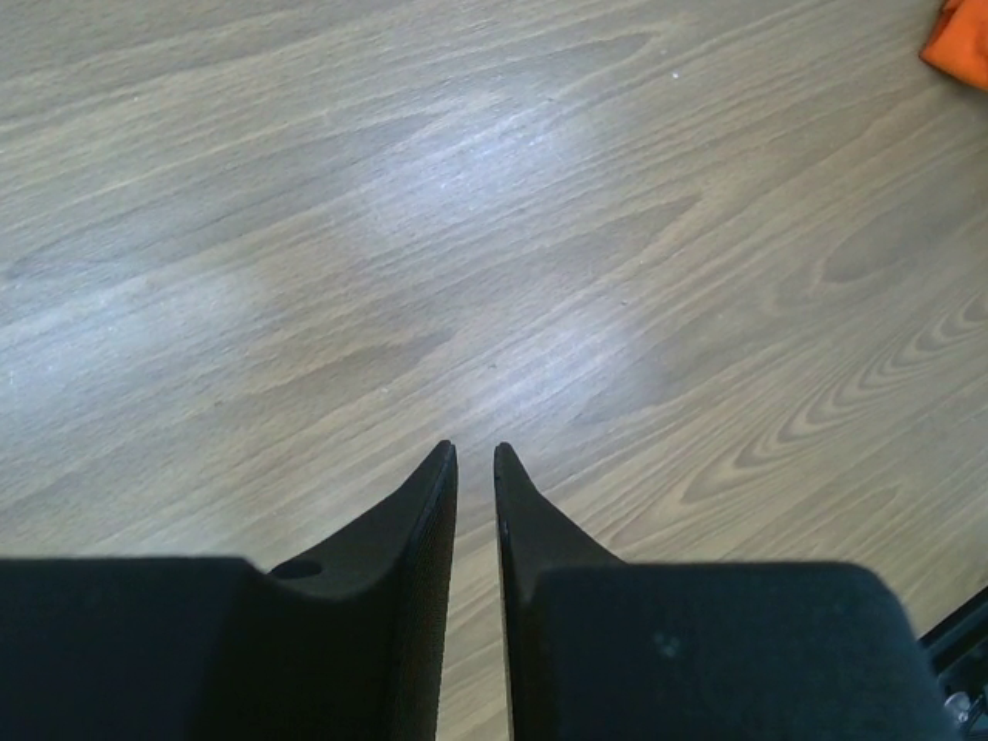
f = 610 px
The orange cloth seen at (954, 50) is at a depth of 30.6 cm.
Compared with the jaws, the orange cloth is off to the right.
